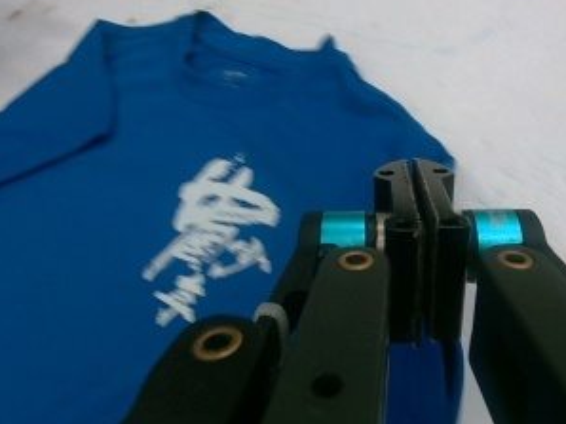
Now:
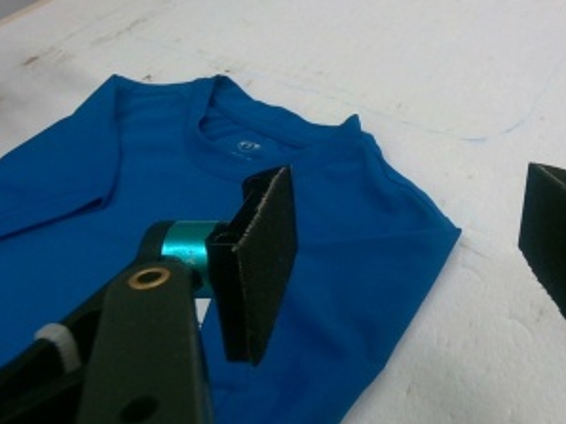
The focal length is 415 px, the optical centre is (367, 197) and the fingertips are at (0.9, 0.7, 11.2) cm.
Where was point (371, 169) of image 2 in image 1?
[349, 85]
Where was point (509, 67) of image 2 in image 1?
out of view
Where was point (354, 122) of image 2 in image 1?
[330, 45]
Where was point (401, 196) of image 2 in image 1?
[378, 107]
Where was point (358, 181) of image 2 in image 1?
[336, 97]
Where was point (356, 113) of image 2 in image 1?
[332, 35]
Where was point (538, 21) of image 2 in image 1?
out of view
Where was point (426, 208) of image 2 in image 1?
[402, 116]
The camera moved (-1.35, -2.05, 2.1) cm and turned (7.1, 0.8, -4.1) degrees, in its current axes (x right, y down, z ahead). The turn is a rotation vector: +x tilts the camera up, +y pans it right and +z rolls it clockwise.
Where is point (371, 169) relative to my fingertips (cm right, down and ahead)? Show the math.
Match in image 1: (349, 85)
Lens distortion: small
Corrected for the turn = (349, 85) rotated by (-7.1, -0.8, 4.1) degrees = (350, 137)
Disparity in y = 137 − 169 = -32 px
Pixels from centre = 137 − 197 = -60 px
Depth = (focal length × move down − pixels from centre × move ahead) ÷ disparity = (415 × (-2.05) − (-60) × 2.1) ÷ (-32) = (-850.75 − (-126)) ÷ (-32) = -724.75 ÷ (-32) = 22.6 cm
Right of the camera = (x − centre x) × depth ÷ focal length = (371 − 367) × 22.6 ÷ 415 = 0.2 cm
Down from the camera = (y − centre y) × depth ÷ focal length = (169 − 197) × 22.6 ÷ 415 = -1.5 cm
Offset = (right, down, depth) − fingertips = (0.2, -1.5, 22.6) − (0.9, 0.7, 11.2) = (-0.7, -2.2, 11.4) cm
Between the fingers? no
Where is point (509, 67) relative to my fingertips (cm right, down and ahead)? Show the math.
Match in image 1: out of view, so can't triangulate
Depth ≈ 27.5 cm
Right of the camera = (x − centre x) × depth ÷ focal length = (509 − 367) × 27.5 ÷ 415 = 9.4 cm
Down from the camera = (y − centre y) × depth ÷ focal length = (67 − 197) × 27.5 ÷ 415 = -8.6 cm
Offset = (right, down, depth) − fingertips = (9.4, -8.6, 27.5) − (0.9, 0.7, 11.2) = (8.5, -9.3, 16.3) cm
Between the fingers? no
